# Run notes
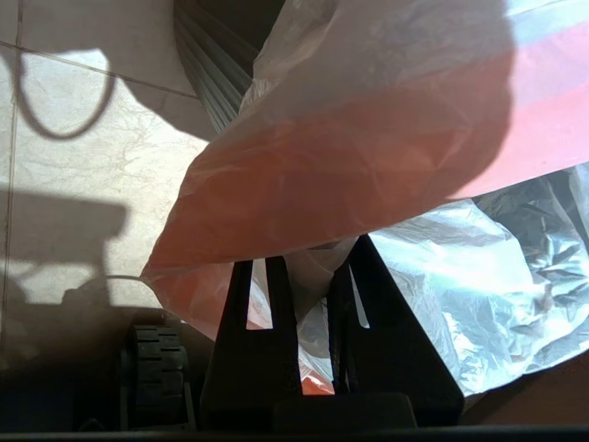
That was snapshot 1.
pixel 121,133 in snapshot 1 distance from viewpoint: 362 mm
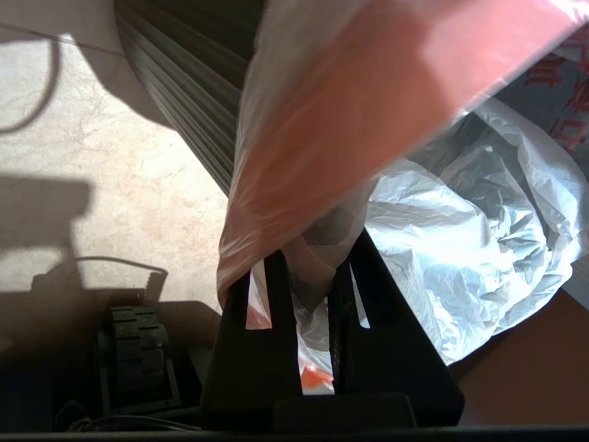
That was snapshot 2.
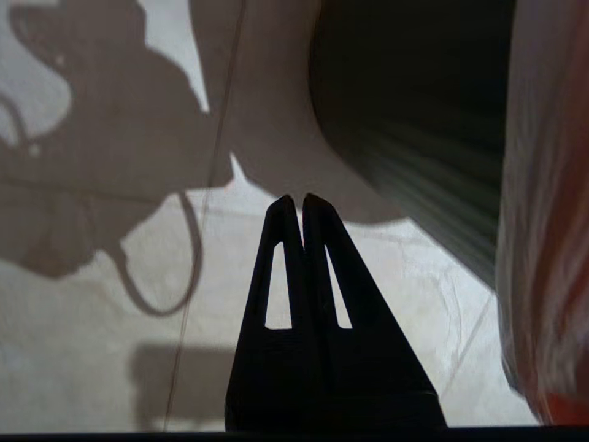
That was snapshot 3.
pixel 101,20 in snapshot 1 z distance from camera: 305 mm
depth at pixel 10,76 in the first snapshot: 303 mm
